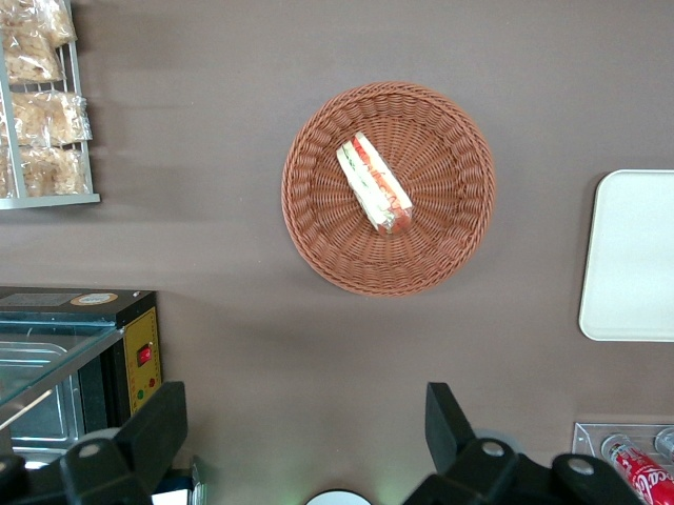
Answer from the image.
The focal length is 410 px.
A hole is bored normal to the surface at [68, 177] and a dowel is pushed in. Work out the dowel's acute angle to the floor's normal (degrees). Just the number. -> 8
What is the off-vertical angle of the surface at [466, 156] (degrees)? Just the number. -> 28
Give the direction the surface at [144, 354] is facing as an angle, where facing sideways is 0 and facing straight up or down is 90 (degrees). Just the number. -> 0
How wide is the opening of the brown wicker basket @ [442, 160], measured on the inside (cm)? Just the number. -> 27
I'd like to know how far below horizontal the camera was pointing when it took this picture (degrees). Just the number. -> 79
